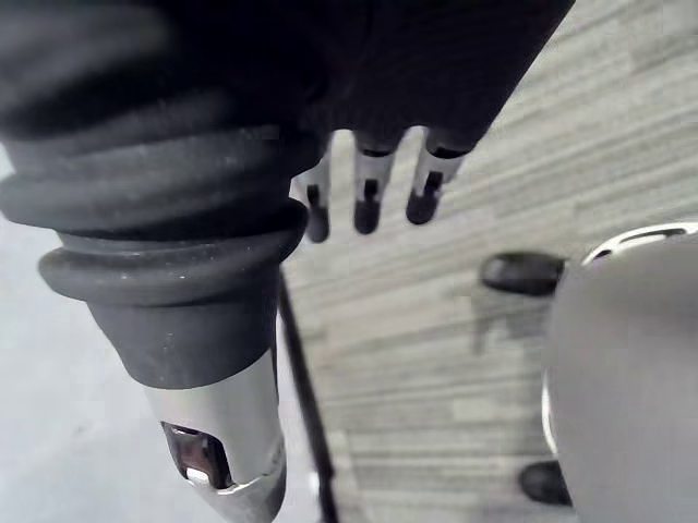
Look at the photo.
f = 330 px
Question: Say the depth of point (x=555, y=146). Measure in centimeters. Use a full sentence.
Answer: Measured from the camera, point (x=555, y=146) is 50.5 centimeters away.

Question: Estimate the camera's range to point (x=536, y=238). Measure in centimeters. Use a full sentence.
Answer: The camera sees point (x=536, y=238) at a depth of 52.4 centimeters.

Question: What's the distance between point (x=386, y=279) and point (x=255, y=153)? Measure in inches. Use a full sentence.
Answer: Going straight from point (x=386, y=279) to point (x=255, y=153) covers 24.0 inches.

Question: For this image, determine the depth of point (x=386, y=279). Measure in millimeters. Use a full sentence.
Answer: Point (x=386, y=279) has a depth from the camera of 649 millimeters.

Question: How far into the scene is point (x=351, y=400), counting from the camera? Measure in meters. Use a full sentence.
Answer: Relative to the camera, point (x=351, y=400) sits at a depth of 0.708 meters.

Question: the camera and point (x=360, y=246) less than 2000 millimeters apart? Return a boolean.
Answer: true

